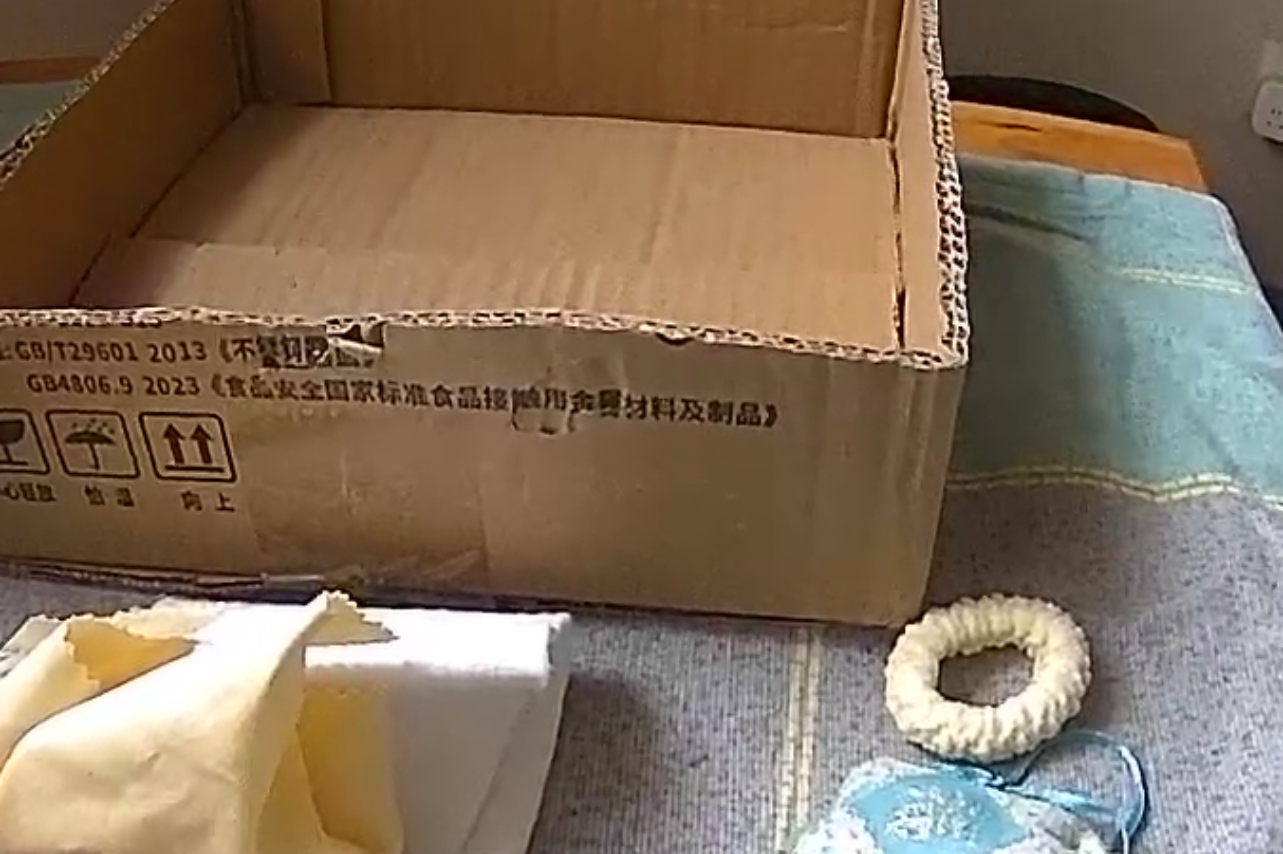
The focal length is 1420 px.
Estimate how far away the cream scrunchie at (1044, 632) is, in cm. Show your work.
True size ≈ 4.5 cm
Edges: (885, 680), (1088, 680)
Apparent size = 1088 − 885 = 203 px
Depth = focal length × true size / apparent size = 1420 × 4.5 / 203 = 31.5 cm
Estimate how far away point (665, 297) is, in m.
0.386
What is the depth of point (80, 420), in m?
0.289
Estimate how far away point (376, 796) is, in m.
0.252
